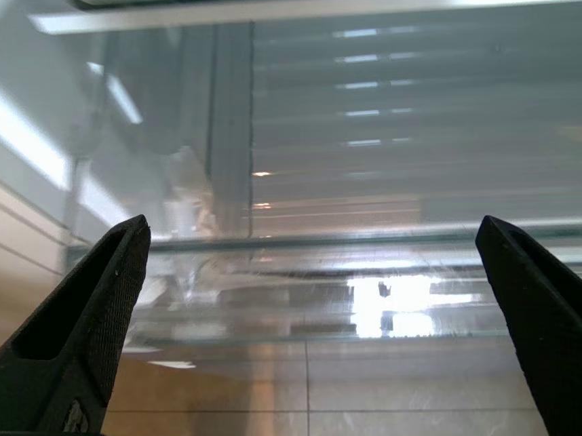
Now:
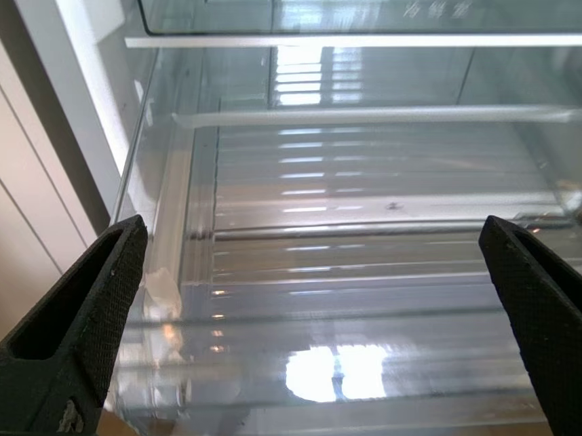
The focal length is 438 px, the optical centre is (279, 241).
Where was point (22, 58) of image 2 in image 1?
out of view
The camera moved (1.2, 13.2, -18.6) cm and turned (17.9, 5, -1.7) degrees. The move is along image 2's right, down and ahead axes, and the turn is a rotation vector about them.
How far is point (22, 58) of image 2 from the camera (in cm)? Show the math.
Same point in image 1: out of view, so can't triangulate
Estimated depth ≈ 36.3 cm
